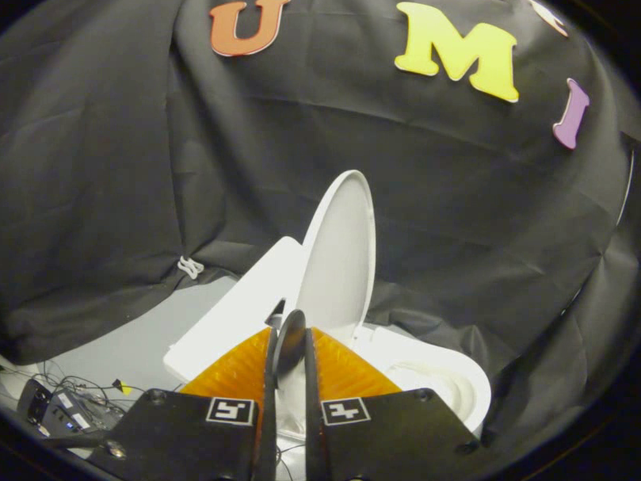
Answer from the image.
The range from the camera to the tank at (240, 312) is 34 cm.
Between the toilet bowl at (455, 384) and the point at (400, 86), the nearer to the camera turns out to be the toilet bowl at (455, 384).
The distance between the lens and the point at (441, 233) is 88 cm.
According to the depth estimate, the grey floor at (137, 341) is 65 cm from the camera.
